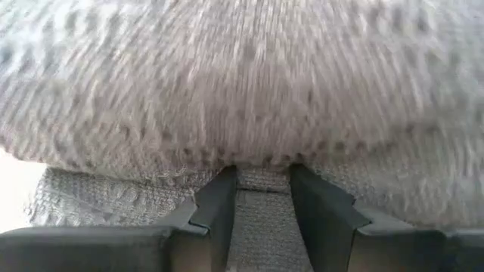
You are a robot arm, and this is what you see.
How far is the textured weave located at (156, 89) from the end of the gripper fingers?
0.059 m
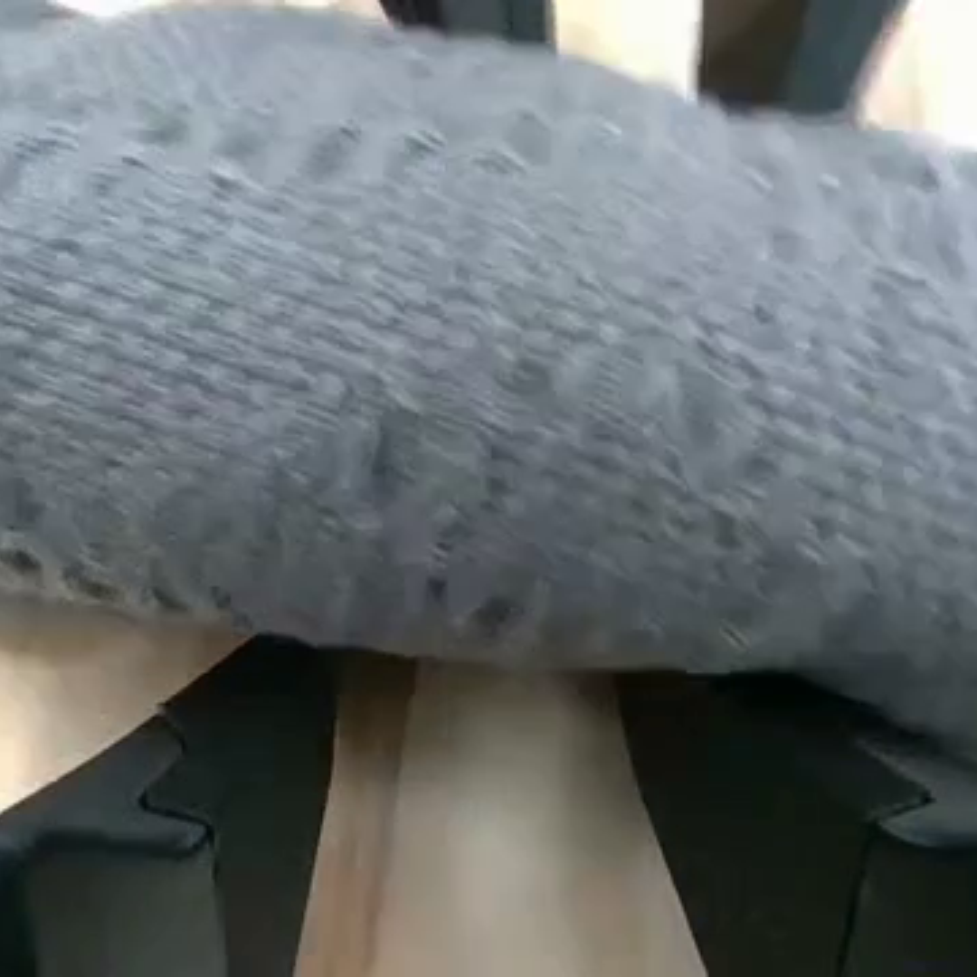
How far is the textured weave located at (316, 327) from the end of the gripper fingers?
0.054 m
